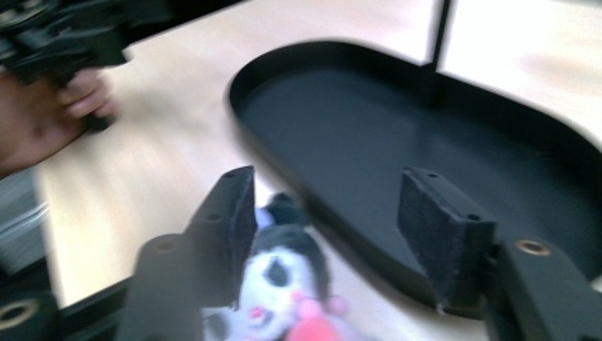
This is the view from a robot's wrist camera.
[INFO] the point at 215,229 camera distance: 69 millimeters
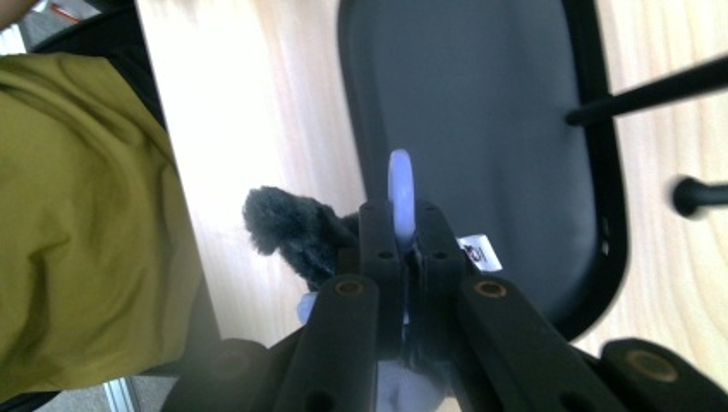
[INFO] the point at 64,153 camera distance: 336 millimeters
